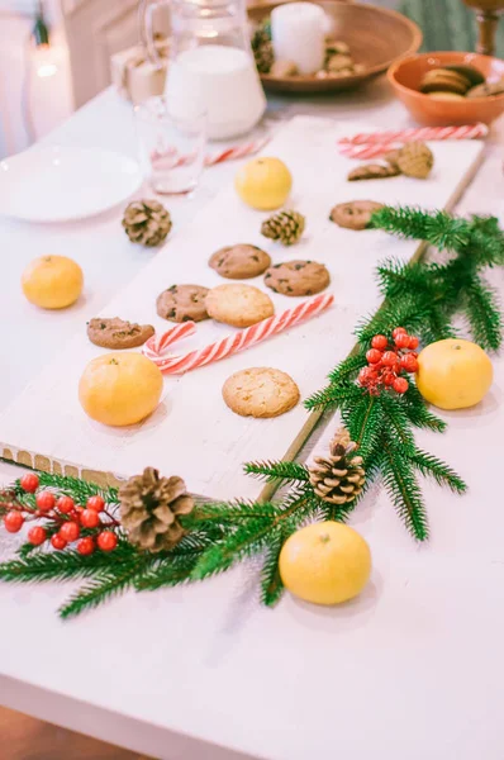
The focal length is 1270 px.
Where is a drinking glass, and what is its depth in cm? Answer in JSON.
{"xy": [171, 143], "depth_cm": 121.6}
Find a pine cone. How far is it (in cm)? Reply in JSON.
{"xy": [153, 509], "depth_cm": 77.0}
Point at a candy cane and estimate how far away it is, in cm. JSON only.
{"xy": [228, 341], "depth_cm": 94.8}
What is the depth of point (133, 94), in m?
1.39
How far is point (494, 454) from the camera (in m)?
0.87
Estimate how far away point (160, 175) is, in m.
1.23
